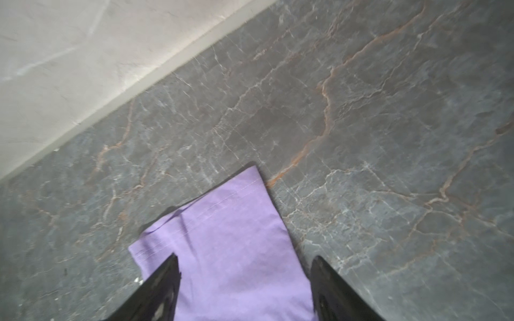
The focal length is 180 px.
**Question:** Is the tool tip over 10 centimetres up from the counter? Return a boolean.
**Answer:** false

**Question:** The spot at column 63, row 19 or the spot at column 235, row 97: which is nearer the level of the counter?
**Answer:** the spot at column 235, row 97

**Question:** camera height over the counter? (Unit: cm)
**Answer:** approx. 17.4 centimetres

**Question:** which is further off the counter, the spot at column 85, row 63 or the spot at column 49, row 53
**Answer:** the spot at column 49, row 53

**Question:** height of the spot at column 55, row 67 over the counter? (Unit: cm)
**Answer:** approx. 5.6 centimetres

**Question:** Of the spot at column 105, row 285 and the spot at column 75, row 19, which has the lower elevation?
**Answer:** the spot at column 105, row 285

